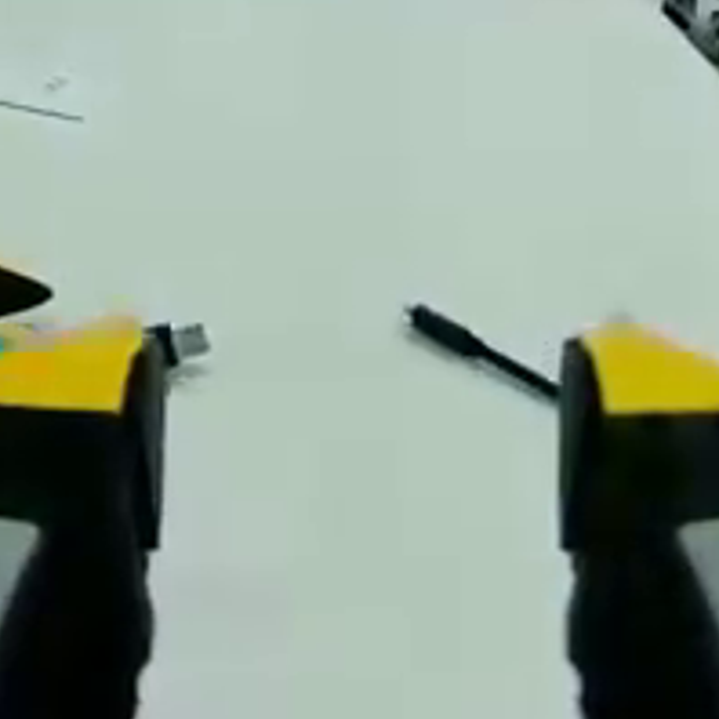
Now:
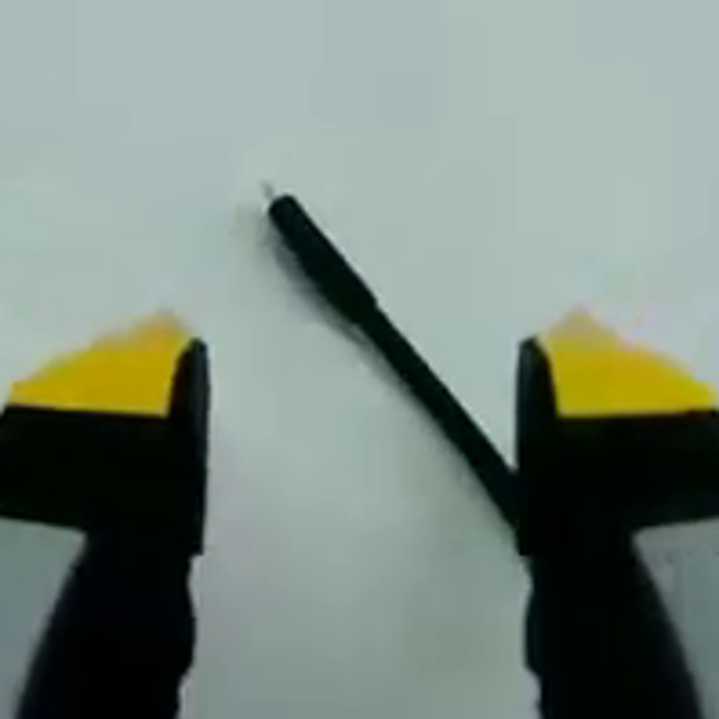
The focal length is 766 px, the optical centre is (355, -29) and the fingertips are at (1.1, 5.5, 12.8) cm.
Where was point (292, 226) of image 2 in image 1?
[430, 324]
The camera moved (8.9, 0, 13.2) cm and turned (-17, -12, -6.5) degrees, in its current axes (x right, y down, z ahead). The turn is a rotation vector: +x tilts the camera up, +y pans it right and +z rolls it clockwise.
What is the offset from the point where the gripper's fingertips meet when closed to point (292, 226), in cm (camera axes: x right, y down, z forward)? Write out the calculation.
In image 1: (430, 324)
Lens distortion: large, but it has little effect on this depth
With the camera's turn undone = (430, 324) rotated by (17, 12, 6.5) degrees = (558, 97)
Parallax in x = 558 − 292 = 266 px
Pixels from centre = 558 − 355 = 203 px
Depth = (focal length × move right − pixels from centre × move ahead) ÷ parallax = (766 × 8.9 − 203 × 13.2) ÷ 266 = (6817.4 − 2679.6) ÷ 266 = 4137.8 ÷ 266 = 15.6 cm
Right of the camera ≈ -1.3 cm
Down from the camera ≈ 5.4 cm
From the fingertips = (right, down, depth) − fingertips = (-1.3, 5.4, 15.6) − (1.1, 5.5, 12.8) = (-2.4, -0.1, 2.8) cm
Between the fingers? no
